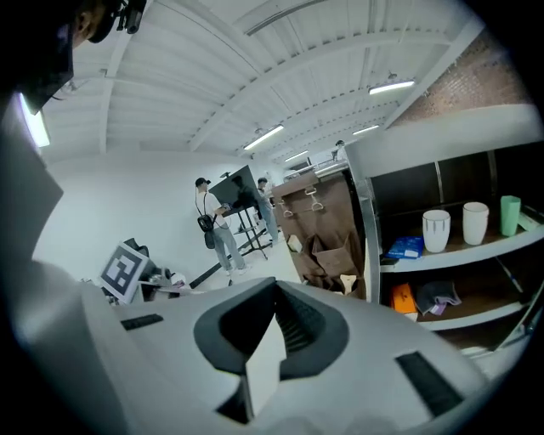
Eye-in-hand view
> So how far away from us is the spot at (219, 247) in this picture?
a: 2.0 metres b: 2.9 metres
a
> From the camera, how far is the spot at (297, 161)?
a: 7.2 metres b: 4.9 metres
b
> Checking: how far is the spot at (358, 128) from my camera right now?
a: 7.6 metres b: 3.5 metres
b
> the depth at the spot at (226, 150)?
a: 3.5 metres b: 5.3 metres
a
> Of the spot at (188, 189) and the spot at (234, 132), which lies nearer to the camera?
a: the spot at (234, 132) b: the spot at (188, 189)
b
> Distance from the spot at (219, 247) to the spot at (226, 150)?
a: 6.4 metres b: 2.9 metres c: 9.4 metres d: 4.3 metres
b
